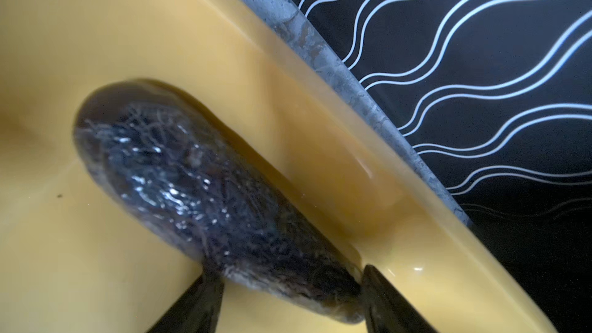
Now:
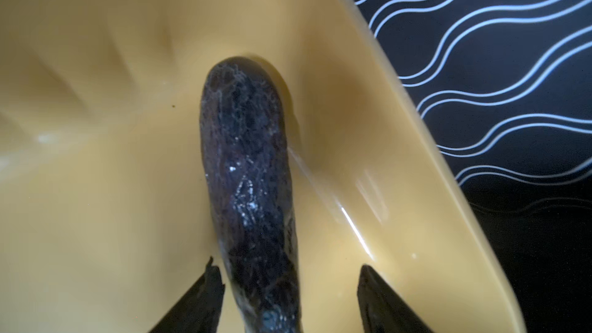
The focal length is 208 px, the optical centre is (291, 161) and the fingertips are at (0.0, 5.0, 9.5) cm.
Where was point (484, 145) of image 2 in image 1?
[496, 143]
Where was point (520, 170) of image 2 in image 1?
[540, 169]
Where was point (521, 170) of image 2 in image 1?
[542, 169]
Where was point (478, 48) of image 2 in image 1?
[483, 34]
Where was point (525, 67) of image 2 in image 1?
[540, 52]
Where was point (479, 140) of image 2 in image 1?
[490, 138]
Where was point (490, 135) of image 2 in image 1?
[503, 131]
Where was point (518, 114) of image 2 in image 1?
[536, 106]
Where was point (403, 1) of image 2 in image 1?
out of view
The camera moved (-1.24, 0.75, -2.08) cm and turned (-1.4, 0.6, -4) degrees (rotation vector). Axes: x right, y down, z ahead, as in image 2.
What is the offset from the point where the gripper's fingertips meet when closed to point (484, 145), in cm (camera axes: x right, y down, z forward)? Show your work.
Match in image 1: (496, 143)
Lens distortion: small
Without the rotation = (496, 143) rotated by (1.4, -0.6, 4) degrees = (493, 152)
Parallax in x = 493 - 484 = 9 px, too small to triangulate
Depth by eye ~ 18.2 cm
Right of the camera ~ 17.0 cm
Down from the camera ~ -1.3 cm
Offset = (right, down, depth) - fingertips = (17.0, -1.3, 18.2) - (0.0, 5.0, 9.5) = (17.0, -6.3, 8.7) cm
Would the fingertips close on that exact spot? no
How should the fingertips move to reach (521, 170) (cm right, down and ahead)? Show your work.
Match in image 1: (542, 169)
Lens distortion: small
Without the rotation = (542, 169) rotated by (1.4, -0.6, 4) degrees = (535, 181)
Parallax in x = 535 - 521 = 14 px
Pixels from centre = 535 - 291 = 244 px
Depth = (focal length * move right - pixels from centre * move ahead) / parallax = (208 * (-1.24) - 244 * (-2.08)) / 14 = (-257.92 - (-507.52)) / 14 = 249.6 / 14 = 17.8 cm
Right of the camera ~ 19.9 cm
Down from the camera ~ 0.8 cm
Offset = (right, down, depth) - fingertips = (19.9, 0.8, 17.8) - (0.0, 5.0, 9.5) = (19.9, -4.2, 8.3) cm
Would the fingertips close on that exact spot? no
